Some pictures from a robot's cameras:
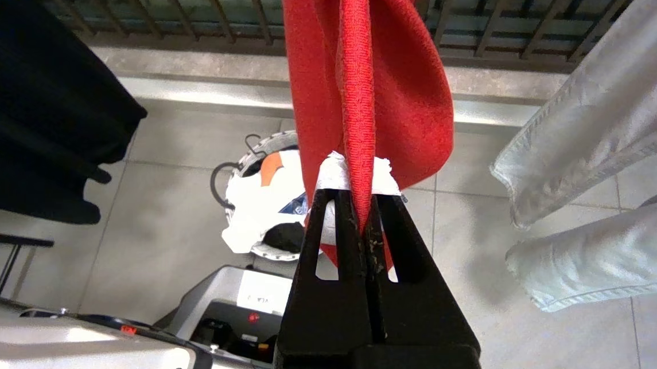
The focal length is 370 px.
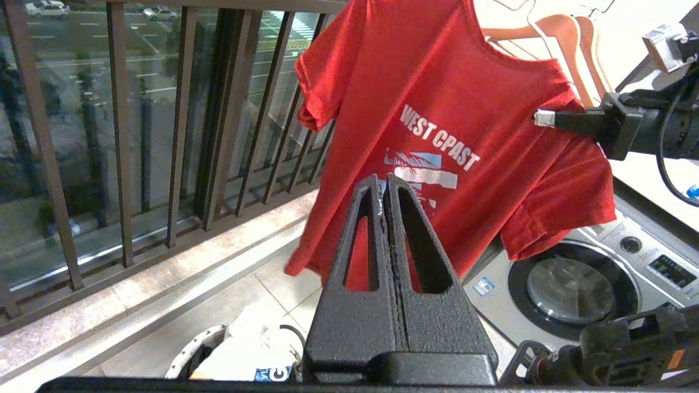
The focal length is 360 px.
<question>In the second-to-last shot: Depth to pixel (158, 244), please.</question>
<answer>Roughly 137.7 cm.</answer>
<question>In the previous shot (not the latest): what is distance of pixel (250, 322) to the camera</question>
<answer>Roughly 99.0 cm.</answer>
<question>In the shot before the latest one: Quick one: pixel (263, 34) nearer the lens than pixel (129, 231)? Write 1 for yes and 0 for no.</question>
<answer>1</answer>
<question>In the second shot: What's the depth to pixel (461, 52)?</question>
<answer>Roughly 49.1 cm.</answer>
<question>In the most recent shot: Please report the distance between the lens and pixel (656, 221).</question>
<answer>Roughly 125.2 cm.</answer>
